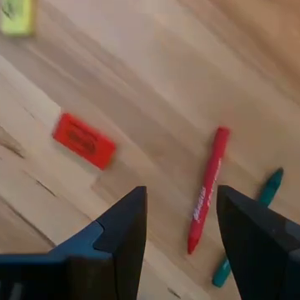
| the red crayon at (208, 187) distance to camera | 17.5cm |
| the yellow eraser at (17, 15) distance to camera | 19.6cm |
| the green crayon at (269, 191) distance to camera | 16.3cm |
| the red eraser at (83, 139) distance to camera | 19.3cm |
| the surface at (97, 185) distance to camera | 19.6cm |
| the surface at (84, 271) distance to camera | 3.9cm |
